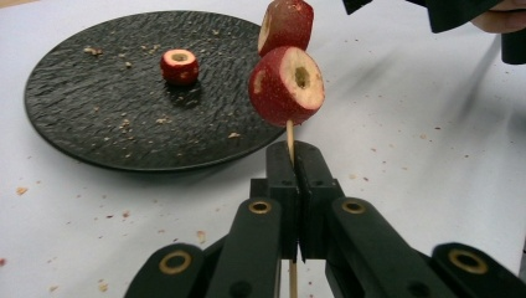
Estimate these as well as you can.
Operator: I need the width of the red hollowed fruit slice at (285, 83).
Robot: 0.025 m
